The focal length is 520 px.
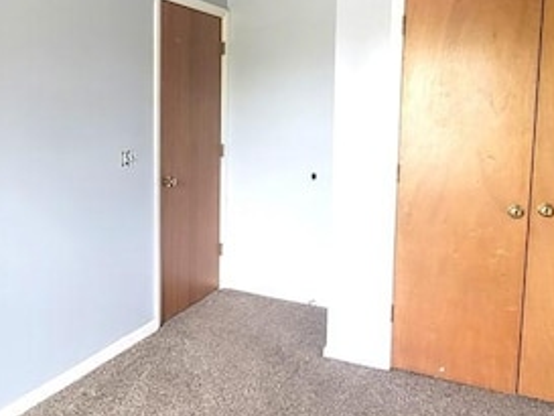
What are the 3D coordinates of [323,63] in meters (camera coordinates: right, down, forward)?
(0.29, -0.97, 3.39)

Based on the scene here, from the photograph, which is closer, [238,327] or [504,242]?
[504,242]

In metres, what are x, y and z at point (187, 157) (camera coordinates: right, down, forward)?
(-0.60, -0.35, 3.35)

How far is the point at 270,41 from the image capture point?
3.51 metres

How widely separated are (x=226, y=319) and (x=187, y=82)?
1.54 meters

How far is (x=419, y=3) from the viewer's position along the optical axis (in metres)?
2.48

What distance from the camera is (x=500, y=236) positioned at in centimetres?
257

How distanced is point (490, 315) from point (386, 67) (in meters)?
1.28

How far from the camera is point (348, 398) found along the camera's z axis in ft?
8.55

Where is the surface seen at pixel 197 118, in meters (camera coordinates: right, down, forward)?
(-0.54, -0.61, 3.40)

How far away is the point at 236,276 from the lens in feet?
12.9

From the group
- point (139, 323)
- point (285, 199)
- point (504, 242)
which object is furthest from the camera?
point (285, 199)

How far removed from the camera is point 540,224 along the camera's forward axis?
2497mm

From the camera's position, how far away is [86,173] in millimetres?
2562

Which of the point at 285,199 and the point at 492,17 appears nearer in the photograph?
the point at 492,17

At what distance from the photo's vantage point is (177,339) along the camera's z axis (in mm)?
3126

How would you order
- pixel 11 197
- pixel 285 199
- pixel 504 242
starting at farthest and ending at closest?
pixel 285 199
pixel 504 242
pixel 11 197

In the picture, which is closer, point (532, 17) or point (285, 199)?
point (532, 17)

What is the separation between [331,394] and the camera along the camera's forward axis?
8.65 feet

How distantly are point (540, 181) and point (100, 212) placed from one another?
212 cm

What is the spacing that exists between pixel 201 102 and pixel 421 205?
62.4 inches

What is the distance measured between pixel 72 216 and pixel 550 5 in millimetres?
2393

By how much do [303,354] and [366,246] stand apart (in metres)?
0.71
